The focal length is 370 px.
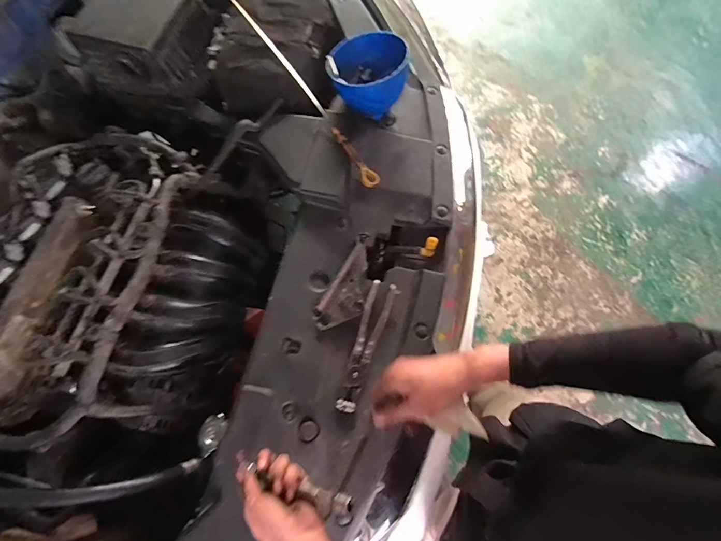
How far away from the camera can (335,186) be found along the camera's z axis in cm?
66.3

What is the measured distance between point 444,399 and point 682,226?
1904 millimetres

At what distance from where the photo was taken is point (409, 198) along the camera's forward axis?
0.683 m

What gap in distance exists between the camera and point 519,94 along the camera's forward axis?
73.83 inches

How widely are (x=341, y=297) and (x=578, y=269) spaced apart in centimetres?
134.8

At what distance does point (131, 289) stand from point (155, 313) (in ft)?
0.202

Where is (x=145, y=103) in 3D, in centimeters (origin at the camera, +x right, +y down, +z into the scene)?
(-49.3, -38.1, 84.3)

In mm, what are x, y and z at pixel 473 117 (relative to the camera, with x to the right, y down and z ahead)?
(547, -738, 1780)

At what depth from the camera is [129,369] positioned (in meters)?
0.591

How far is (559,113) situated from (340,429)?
1.974 m

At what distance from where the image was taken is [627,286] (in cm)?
154.5

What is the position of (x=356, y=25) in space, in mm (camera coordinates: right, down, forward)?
(-9, -538, 808)

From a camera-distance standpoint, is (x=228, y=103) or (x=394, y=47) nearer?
(x=394, y=47)

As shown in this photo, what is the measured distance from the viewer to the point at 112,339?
1.838ft

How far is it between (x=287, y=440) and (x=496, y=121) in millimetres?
1795

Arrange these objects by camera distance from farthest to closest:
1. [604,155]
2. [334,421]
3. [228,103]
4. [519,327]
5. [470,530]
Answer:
[604,155]
[519,327]
[228,103]
[334,421]
[470,530]

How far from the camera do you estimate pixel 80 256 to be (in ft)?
2.135

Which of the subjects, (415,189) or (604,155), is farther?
(604,155)

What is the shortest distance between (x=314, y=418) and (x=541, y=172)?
5.399 ft

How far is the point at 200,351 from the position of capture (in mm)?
660

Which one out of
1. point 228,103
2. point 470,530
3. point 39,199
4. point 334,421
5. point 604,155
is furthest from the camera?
point 604,155

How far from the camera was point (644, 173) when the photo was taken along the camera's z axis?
5.806ft
